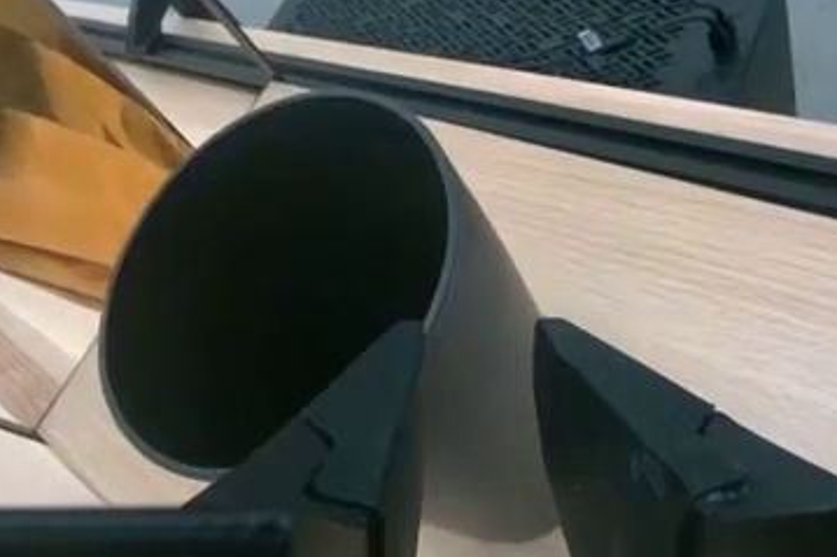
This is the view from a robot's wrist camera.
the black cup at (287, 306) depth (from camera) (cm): 18.8
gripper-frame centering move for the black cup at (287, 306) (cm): left 4.0, down 3.1
